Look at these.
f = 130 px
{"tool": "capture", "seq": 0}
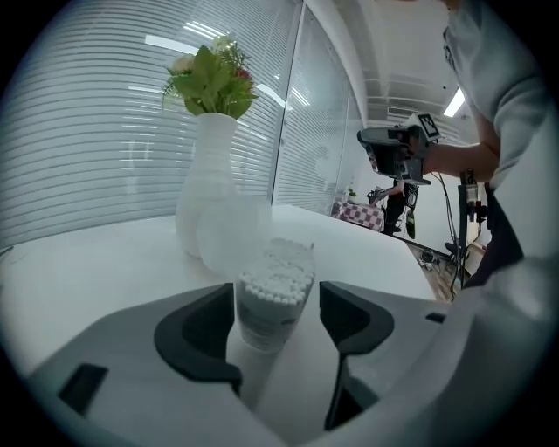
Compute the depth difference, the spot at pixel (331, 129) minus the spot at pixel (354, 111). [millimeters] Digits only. -501
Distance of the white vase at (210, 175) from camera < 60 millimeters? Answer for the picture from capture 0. no
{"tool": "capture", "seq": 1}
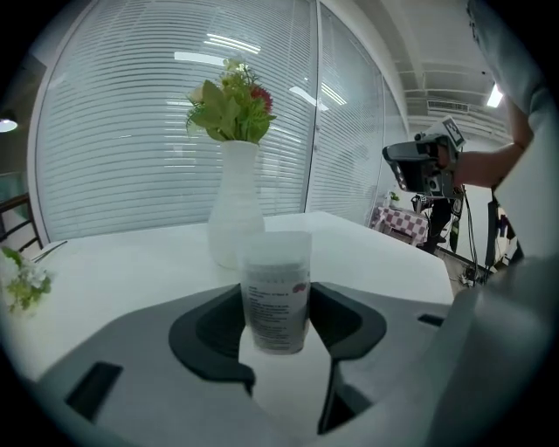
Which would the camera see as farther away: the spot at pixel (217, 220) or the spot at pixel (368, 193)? spot at pixel (368, 193)
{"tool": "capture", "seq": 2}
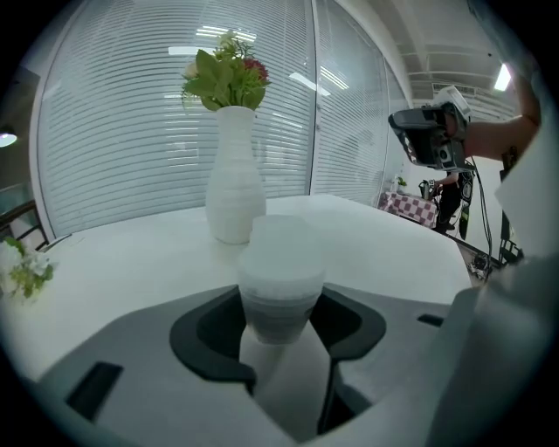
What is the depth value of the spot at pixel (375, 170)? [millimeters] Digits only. 1019
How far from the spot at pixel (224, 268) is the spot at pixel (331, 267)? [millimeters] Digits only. 155
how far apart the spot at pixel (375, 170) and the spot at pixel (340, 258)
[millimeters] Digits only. 1260
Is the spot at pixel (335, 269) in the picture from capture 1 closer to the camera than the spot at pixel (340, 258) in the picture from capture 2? no
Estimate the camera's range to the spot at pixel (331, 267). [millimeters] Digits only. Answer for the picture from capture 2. 186
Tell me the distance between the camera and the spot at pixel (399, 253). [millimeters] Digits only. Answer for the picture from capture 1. 342
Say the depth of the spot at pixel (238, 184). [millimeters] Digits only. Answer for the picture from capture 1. 177
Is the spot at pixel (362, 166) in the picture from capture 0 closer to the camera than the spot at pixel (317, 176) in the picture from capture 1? no
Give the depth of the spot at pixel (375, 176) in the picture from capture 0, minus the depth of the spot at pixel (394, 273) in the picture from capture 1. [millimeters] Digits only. 2542
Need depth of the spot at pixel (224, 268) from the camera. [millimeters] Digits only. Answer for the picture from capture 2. 168
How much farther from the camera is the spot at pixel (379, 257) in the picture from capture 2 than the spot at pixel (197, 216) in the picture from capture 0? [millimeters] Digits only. 52
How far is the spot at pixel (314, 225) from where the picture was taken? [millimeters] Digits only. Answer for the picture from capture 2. 314
